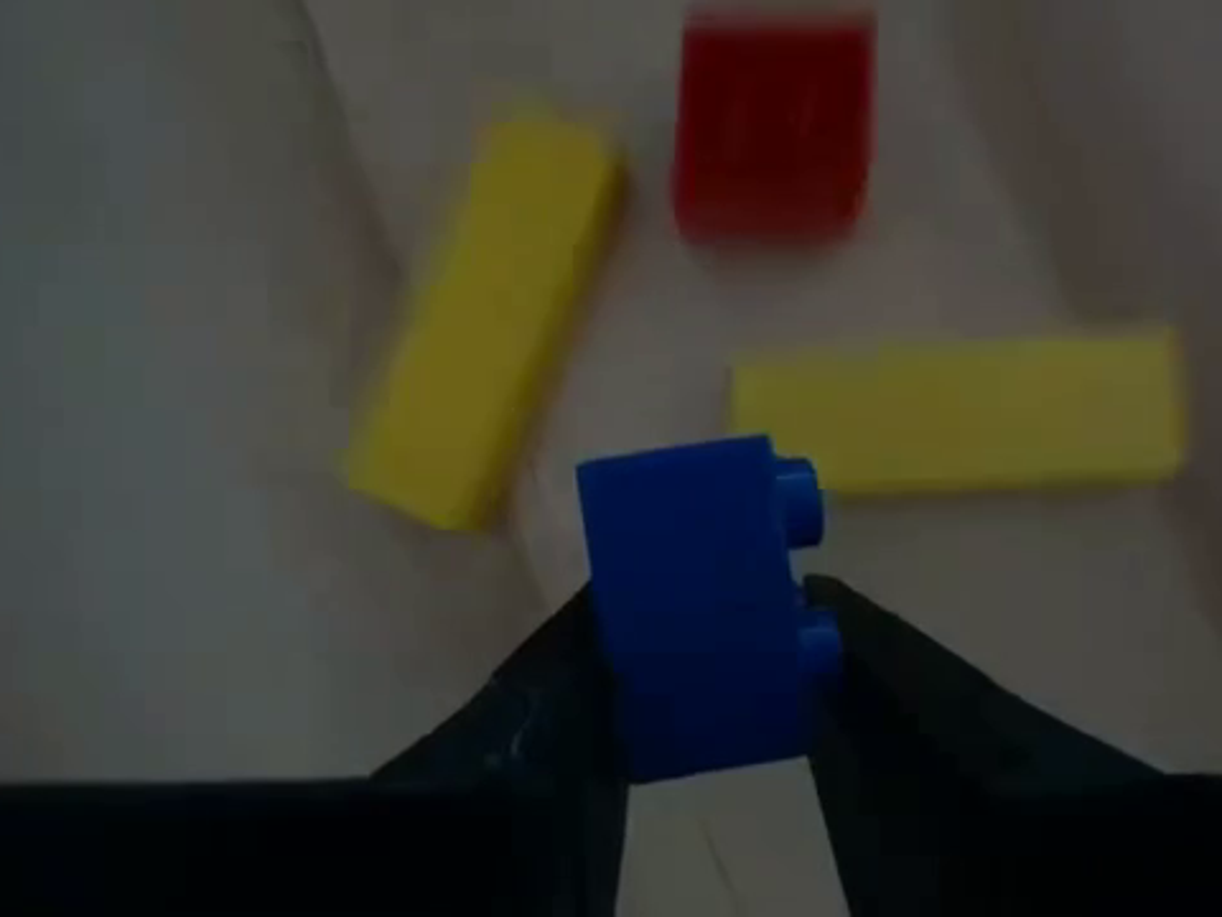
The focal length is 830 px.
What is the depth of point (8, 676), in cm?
16.3
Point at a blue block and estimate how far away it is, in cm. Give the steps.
Pixel: (698, 510)
Opposite edges: (691, 447), (738, 765)
Span in pixels = √((738 − 691)² + (765 − 447)²) = 321 px
True span ≈ 3.3 cm
Distance from the camera = focal length × true span ÷ span in pixels = 830 × 3.3 ÷ 321 = 8.5 cm
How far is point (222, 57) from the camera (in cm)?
16.6
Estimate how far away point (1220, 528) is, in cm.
14.2
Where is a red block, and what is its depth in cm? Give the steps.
Pixel: (772, 149)
Opposite edges: (677, 124), (870, 129)
Span in pixels = √((870 − 677)² + (129 − 124)²) = 193 px
True span ≈ 3.1 cm
Distance from the camera = focal length × true span ÷ span in pixels = 830 × 3.1 ÷ 193 = 13.3 cm
